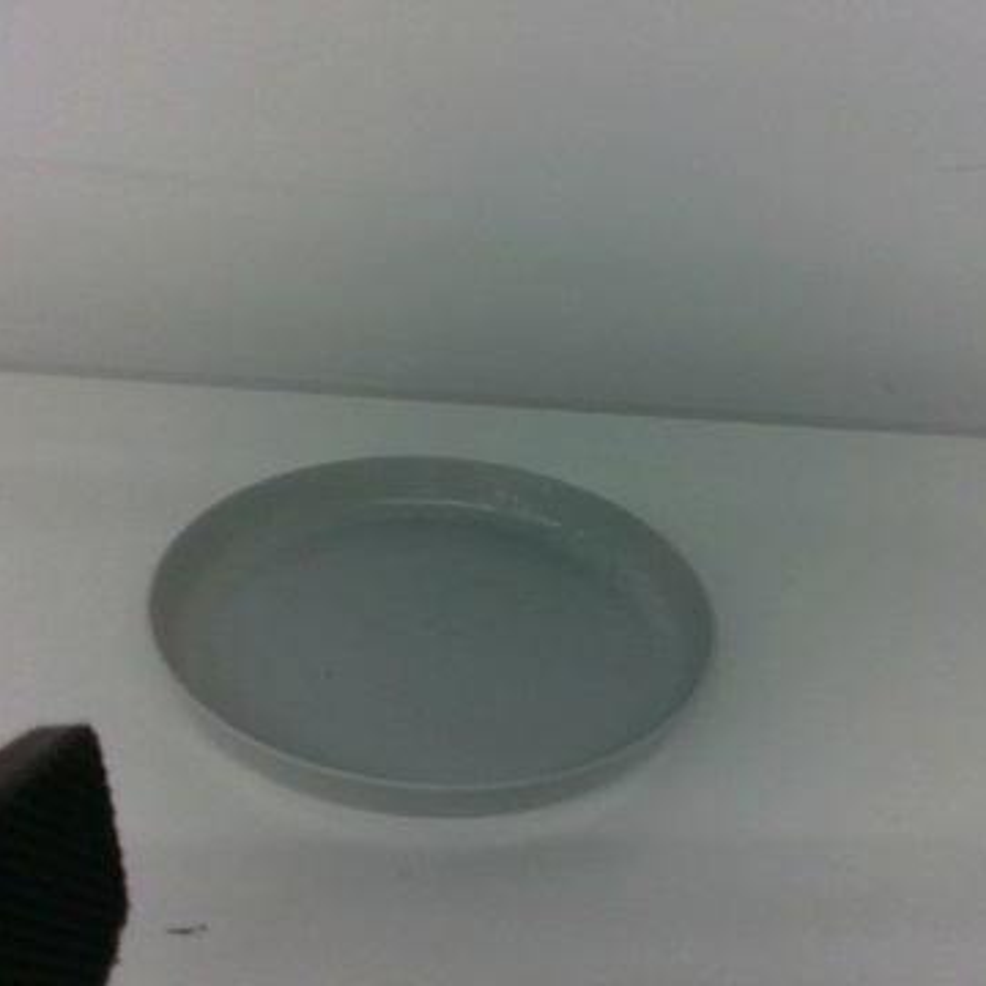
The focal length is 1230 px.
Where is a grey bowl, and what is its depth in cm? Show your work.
Location: (436, 625)
Endpoints: (157, 636), (710, 636)
Apparent size = 710 - 157 = 553 px
Physical size ≈ 18.6 cm
Distance from the camera = focal length × physical size / apparent size = 1230 × 18.6 / 553 = 41.4 cm
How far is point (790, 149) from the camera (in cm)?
59.3
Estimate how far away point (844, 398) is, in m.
0.668
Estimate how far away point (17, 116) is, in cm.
55.6
